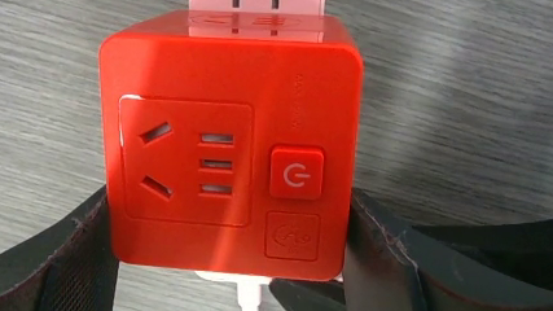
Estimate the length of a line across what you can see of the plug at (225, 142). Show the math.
Actual size: about 5.8 cm
Endpoints: (103, 137), (353, 149)
Size in pixels = sqrt((353 - 103)^2 + (149 - 137)^2) = 250 px
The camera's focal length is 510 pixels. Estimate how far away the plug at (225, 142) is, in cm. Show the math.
Distance from the camera = focal length * actual size / size in pixels = 510 * 5.8 / 250 = 11.8 cm
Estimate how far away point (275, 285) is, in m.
0.191
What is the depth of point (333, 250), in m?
0.124
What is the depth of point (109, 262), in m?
0.122
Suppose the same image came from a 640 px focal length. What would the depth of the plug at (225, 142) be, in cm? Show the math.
Distance from the camera = focal length * actual size / size in pixels = 640 * 5.8 / 250 = 14.8 cm
